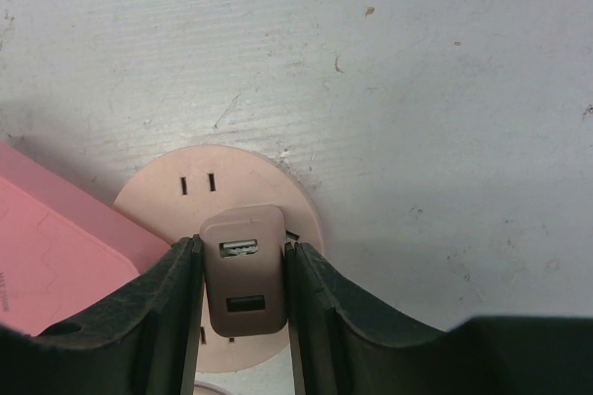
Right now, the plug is 0.7 inches from the gripper tips.
